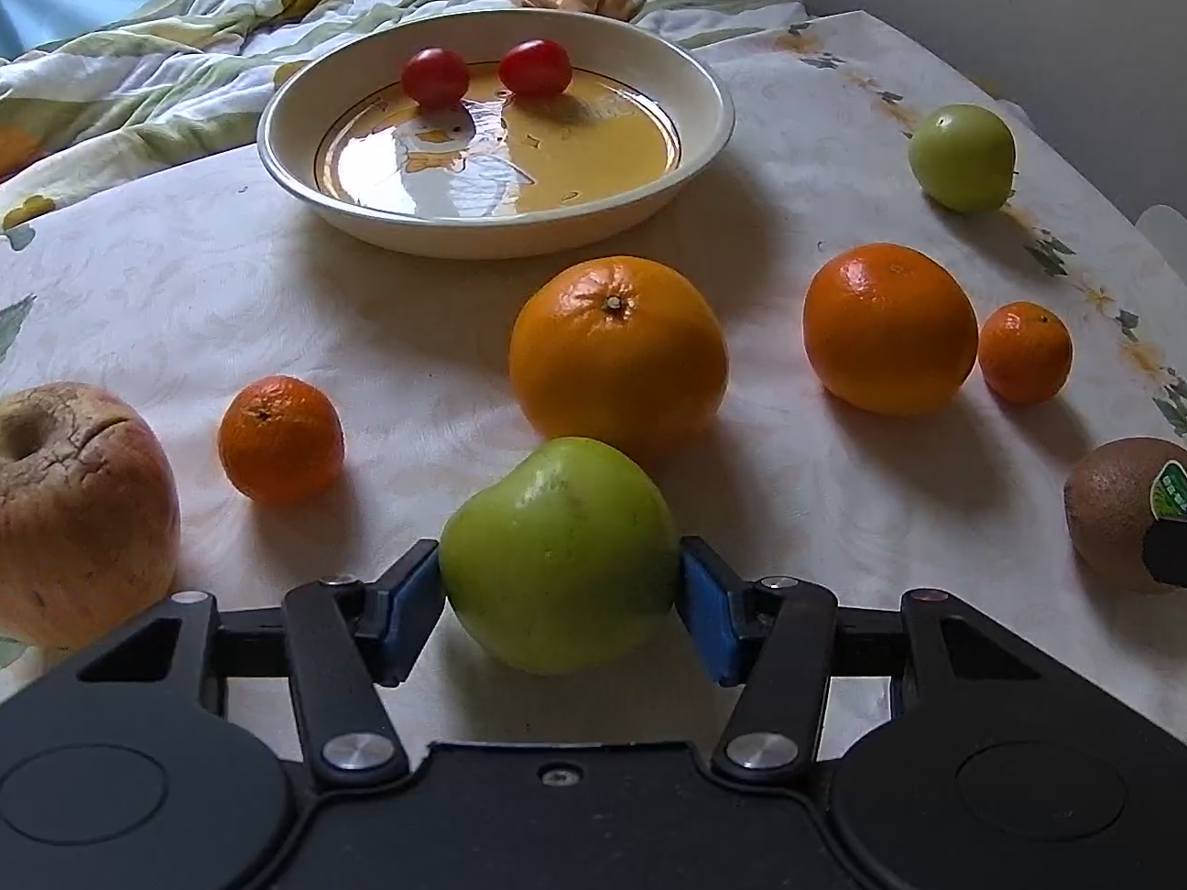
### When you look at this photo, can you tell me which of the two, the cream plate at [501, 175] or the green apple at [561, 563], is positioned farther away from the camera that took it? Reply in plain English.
Depth comparison of the cream plate at [501, 175] and the green apple at [561, 563]: the farther is the cream plate.

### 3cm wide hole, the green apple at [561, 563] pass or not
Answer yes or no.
no

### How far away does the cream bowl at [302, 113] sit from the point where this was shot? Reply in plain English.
In camera coordinates, the cream bowl at [302, 113] has a depth of 27cm.

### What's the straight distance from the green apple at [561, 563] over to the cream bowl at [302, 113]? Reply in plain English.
The distance from the green apple at [561, 563] to the cream bowl at [302, 113] is 25cm.

